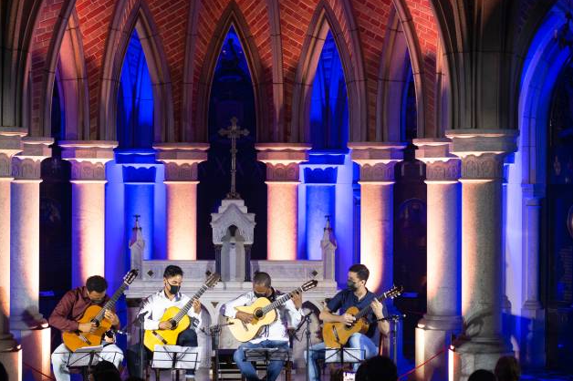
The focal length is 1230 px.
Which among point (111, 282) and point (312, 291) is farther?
point (111, 282)

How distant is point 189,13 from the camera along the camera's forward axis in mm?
17323

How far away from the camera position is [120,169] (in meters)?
19.6

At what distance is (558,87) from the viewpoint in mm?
18576

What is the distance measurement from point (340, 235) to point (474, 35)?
26.7ft

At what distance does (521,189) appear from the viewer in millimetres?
18625

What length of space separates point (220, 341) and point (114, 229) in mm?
6190

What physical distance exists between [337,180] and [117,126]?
364cm

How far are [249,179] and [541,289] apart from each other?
5.25 meters

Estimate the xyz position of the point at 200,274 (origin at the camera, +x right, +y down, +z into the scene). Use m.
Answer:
(-1.08, 1.06, 15.42)

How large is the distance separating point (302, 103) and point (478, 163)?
565cm

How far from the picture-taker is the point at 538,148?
18616 mm

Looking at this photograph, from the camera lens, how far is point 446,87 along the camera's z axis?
1395cm

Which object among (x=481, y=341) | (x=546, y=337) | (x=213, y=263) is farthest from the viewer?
(x=546, y=337)

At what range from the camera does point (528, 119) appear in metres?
18.6

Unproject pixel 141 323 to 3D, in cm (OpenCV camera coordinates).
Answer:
(-139, 128, 1184)

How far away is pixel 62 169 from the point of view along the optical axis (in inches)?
809

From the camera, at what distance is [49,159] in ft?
67.1

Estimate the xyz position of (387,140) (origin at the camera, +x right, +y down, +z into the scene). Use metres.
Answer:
(1.35, -0.67, 16.62)

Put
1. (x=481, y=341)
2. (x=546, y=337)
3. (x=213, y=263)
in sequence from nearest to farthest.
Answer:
1. (x=481, y=341)
2. (x=213, y=263)
3. (x=546, y=337)

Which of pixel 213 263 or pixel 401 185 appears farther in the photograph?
pixel 401 185

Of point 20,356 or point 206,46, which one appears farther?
point 206,46

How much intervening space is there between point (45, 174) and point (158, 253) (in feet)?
8.01
